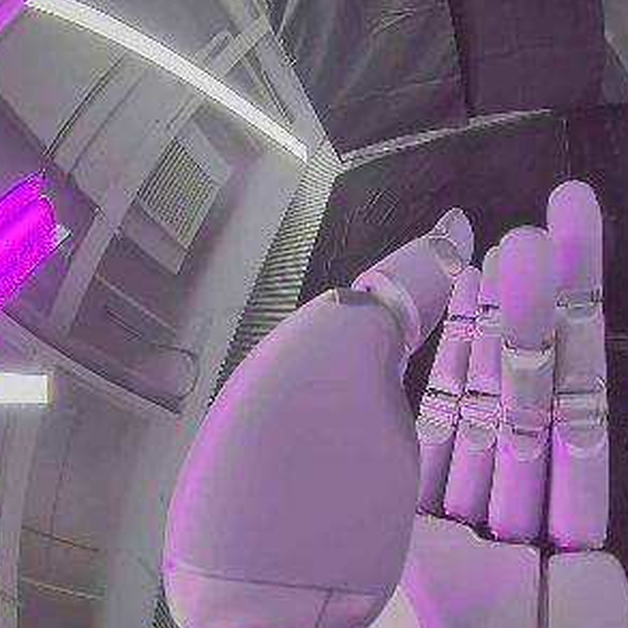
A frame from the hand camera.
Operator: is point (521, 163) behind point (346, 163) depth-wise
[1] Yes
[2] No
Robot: 2
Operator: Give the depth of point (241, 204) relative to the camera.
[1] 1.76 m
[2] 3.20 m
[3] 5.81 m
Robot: 1
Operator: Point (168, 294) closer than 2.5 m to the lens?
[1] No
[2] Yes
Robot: 2
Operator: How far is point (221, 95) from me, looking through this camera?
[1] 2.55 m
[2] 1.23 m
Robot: 2
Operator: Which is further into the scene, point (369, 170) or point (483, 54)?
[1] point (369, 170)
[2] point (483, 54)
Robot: 1
